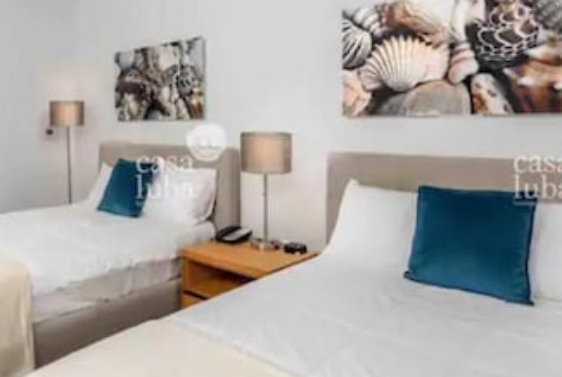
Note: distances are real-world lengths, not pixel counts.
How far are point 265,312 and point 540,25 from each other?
5.24 feet

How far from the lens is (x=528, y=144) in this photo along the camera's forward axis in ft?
7.50

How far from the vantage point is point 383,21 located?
8.42ft

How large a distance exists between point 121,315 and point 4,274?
64 centimetres

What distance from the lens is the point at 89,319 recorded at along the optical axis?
7.41 feet

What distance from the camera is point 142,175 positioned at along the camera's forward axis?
3199mm

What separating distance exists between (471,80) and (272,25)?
45.8 inches

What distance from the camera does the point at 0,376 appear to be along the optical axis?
1927mm

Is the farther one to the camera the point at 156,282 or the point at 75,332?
the point at 156,282

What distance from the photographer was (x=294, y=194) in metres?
2.99

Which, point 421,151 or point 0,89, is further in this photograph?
point 0,89

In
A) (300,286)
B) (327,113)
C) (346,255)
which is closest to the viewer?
(300,286)

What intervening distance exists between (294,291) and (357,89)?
124cm

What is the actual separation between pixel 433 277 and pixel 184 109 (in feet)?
6.74

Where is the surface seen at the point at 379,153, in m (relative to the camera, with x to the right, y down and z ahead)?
(0.47, -0.18, 2.65)

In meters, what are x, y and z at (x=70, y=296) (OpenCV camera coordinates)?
(-0.96, 0.49, 2.19)

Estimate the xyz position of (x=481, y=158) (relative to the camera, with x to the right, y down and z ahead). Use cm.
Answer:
(85, -14, 238)

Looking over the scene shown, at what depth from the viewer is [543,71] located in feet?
7.25

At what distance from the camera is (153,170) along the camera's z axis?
322 centimetres

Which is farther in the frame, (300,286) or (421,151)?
(421,151)

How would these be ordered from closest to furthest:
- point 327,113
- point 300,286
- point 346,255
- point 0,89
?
point 300,286, point 346,255, point 327,113, point 0,89

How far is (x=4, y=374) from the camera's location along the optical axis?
1.94 m

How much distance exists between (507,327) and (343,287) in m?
0.52
